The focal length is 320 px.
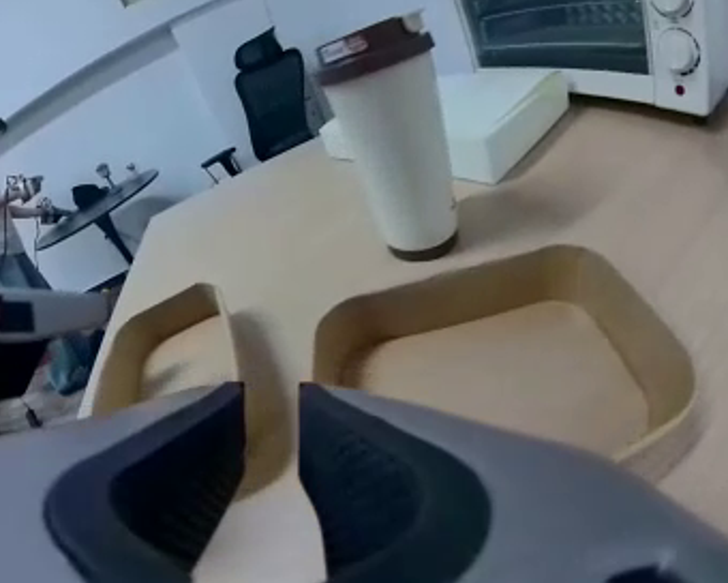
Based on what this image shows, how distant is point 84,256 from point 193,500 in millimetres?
2640

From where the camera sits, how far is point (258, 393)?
0.23 metres

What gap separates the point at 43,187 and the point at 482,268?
2604 mm

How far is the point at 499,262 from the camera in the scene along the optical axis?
19.5 cm

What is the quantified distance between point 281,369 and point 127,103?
86.37 inches

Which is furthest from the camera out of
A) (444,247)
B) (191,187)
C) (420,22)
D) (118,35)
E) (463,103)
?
(191,187)

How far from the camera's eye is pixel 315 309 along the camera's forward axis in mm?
281

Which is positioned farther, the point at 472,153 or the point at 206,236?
the point at 206,236

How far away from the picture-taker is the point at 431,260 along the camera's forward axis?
0.29 metres

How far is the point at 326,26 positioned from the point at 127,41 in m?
1.23

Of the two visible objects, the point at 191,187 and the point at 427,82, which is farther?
the point at 191,187

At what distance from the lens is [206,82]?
1562 mm

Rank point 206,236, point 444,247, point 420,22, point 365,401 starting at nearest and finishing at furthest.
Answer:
point 365,401 < point 420,22 < point 444,247 < point 206,236

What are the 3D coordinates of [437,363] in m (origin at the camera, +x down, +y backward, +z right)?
(0.045, -0.211, 0.046)

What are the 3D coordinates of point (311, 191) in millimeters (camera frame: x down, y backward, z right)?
(-149, -467, -75)

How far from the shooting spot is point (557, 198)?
0.979 feet

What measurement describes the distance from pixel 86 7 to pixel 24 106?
0.77m

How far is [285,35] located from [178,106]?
0.85 meters

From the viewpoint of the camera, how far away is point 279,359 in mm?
249

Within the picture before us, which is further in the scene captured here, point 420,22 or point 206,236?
point 206,236

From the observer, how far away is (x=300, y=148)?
0.66 metres

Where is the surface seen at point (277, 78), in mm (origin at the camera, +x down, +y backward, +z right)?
(-1130, -1434, -412)

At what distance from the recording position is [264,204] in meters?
0.49
